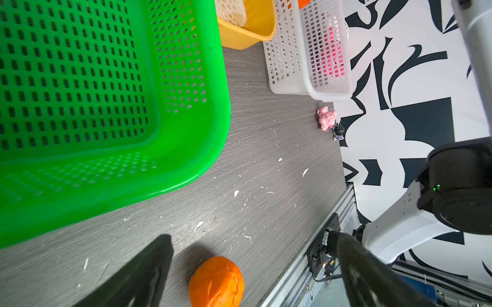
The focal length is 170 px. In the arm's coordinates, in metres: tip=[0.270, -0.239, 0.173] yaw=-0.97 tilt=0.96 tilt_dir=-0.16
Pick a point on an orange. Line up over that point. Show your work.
Orange: at (216, 289)
Where the gripper would land: (158, 210)
Gap right in the picture ≈ 0.050 m
Gap up in the picture ≈ -0.079 m
Picture right, in the arm's axes = (cos(yaw), sin(yaw)) = (cos(-0.97), sin(-0.97)) = (0.565, -0.825)
Picture up, in the arm's axes = (-sin(yaw), cos(yaw)) = (0.825, 0.565)
Move = gap right × picture right + gap up × picture up = 0.050 × (0.565, -0.825) + (-0.079) × (0.825, 0.565) = (-0.037, -0.086) m
Goal = tip + move = (0.270, -0.239) + (-0.037, -0.086) = (0.233, -0.325) m
Length of the move = √((-0.037)² + (-0.086)²) = 0.094 m
Already lined up (within 0.02 m)? 0.094 ≥ 0.02, so no
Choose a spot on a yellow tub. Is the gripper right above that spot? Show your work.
Yellow tub: at (238, 37)
Where the gripper would land: (158, 210)
Gap right in the picture ≈ 0.075 m
Gap up in the picture ≈ 0.228 m
Picture right, in the arm's axes = (cos(yaw), sin(yaw)) = (cos(-0.97), sin(-0.97)) = (0.565, -0.825)
Picture up, in the arm's axes = (-sin(yaw), cos(yaw)) = (0.825, 0.565)
Move = gap right × picture right + gap up × picture up = 0.075 × (0.565, -0.825) + 0.228 × (0.825, 0.565) = (0.230, 0.067) m
Goal = tip + move = (0.270, -0.239) + (0.230, 0.067) = (0.500, -0.172) m
Length of the move = √(0.230² + 0.067²) = 0.240 m
Lined up (within 0.02 m)? 0.240 ≥ 0.02, so no
